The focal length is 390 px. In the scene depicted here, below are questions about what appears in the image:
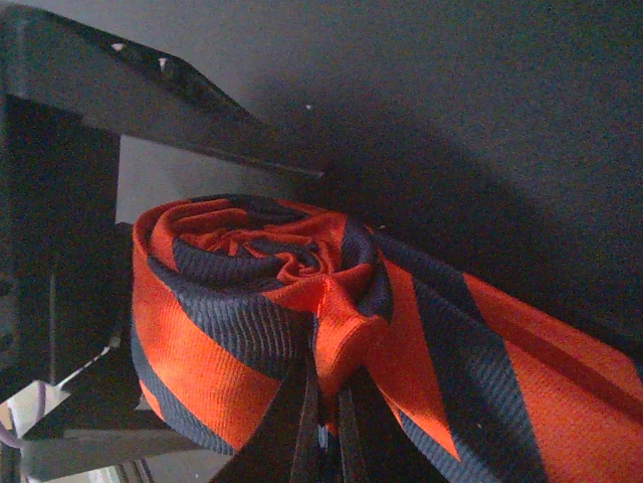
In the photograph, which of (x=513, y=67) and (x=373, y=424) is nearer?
(x=373, y=424)

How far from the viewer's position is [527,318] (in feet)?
0.271

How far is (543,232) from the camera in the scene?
8.5cm

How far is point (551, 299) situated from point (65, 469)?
0.475ft

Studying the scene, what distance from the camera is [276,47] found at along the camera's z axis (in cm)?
13.6

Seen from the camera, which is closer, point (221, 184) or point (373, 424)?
point (373, 424)

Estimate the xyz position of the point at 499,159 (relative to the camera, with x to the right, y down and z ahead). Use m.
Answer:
(0.042, -0.019, 0.090)

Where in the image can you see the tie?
(251, 302)

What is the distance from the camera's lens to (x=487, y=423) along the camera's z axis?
81 millimetres

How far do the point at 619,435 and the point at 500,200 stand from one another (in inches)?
1.98

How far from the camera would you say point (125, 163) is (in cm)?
23.8

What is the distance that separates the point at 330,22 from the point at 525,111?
0.066 meters

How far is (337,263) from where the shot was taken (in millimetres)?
101

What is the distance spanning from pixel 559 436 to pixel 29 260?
13.1cm

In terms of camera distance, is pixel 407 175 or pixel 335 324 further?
pixel 407 175

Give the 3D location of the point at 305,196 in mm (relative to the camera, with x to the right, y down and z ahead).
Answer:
(-4, -16, 134)

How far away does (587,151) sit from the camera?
0.078 metres

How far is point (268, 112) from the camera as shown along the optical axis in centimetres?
14.3
